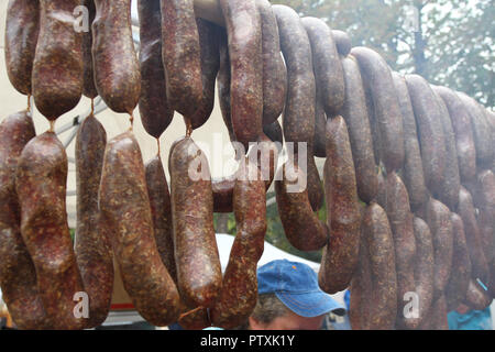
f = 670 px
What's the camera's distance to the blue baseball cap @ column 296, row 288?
63.7 inches, roughly.
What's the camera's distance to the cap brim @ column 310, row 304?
61.9 inches, roughly.
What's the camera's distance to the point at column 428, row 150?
50.7 inches, roughly.
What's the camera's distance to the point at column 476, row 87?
76.1 inches, roughly.
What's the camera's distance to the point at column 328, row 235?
45.7 inches, roughly.
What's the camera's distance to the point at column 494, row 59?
77.7 inches, roughly.
